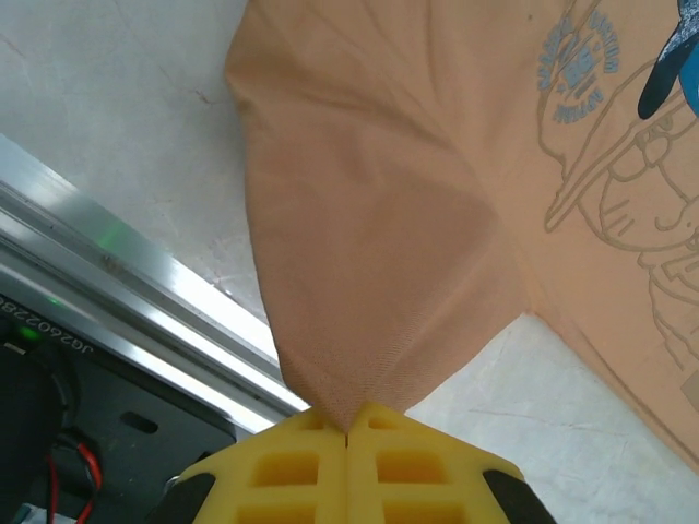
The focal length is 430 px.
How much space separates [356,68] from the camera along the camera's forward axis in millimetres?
161

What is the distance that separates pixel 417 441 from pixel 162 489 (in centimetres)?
17.5

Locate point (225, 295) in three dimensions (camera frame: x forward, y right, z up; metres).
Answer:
(0.180, -0.049, -0.013)

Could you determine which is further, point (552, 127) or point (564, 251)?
point (564, 251)

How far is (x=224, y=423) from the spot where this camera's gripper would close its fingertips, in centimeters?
12.8

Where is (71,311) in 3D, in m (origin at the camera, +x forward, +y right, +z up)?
(0.168, -0.107, -0.019)

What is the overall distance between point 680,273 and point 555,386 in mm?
97

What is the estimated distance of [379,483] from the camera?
0.06 metres

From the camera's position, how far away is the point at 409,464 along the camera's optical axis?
0.07 metres

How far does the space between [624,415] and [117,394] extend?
29.9cm

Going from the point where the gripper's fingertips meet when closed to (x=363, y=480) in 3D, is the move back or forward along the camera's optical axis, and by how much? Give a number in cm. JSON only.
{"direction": "back", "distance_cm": 3.2}

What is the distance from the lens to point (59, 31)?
0.14 m

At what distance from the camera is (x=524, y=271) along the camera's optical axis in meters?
0.21

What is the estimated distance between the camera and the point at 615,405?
0.27 m

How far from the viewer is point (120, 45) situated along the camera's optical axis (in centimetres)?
14.2

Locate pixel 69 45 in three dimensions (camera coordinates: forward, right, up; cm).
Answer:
(13.9, -8.9, 7.1)

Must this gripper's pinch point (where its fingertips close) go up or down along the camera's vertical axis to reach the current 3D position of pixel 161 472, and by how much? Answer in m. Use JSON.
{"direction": "down", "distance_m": 0.060}

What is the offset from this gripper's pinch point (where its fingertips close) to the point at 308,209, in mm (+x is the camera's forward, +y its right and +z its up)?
(59, -13, 54)

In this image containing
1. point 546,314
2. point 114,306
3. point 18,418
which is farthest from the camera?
point 546,314

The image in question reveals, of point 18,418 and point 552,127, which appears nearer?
point 18,418

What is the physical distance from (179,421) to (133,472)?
0.03 meters

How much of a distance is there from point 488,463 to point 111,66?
16.0 cm

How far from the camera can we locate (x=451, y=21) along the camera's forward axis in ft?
0.55

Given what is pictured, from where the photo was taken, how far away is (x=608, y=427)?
0.912ft

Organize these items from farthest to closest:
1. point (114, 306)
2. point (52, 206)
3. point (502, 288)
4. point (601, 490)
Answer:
1. point (601, 490)
2. point (502, 288)
3. point (114, 306)
4. point (52, 206)

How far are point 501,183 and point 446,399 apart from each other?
117 mm

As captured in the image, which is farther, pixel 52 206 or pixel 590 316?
pixel 590 316
